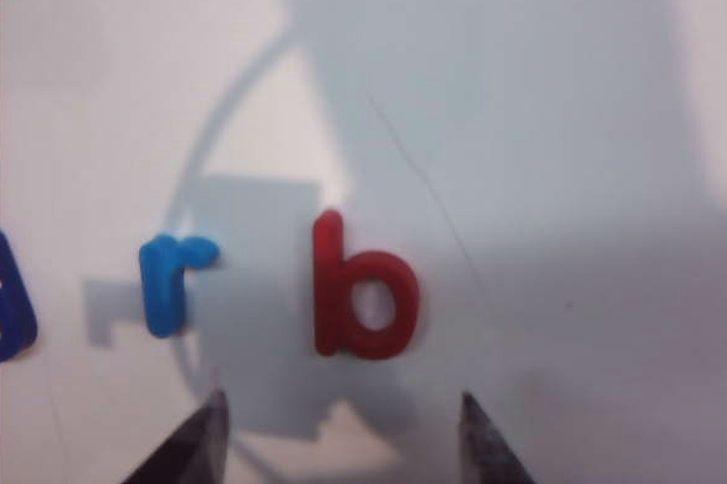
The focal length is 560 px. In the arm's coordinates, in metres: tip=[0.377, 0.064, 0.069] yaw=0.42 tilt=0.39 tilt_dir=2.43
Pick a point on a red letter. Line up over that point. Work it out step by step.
Red letter: at (338, 327)
Spot straight below the gripper: (378, 328)
Error right in the picture ≈ -0.009 m
Error up in the picture ≈ 0.000 m
Picture right, in the arm's axes = (cos(yaw), sin(yaw)) = (cos(0.42), sin(0.42)) = (0.913, 0.408)
Picture up, in the arm's axes = (-sin(yaw), cos(yaw)) = (-0.408, 0.913)
Move = error right × picture right + error up × picture up = -0.009 × (0.913, 0.408) + 0.000 × (-0.408, 0.913) = (-0.008, -0.004) m
New position = tip + move = (0.377, 0.064) + (-0.008, -0.004) = (0.369, 0.060) m
Distance to move = √((-0.008)² + (-0.004)²) = 0.009 m
Lined up before moving (within 0.02 m)? 0.009 < 0.02, so yes
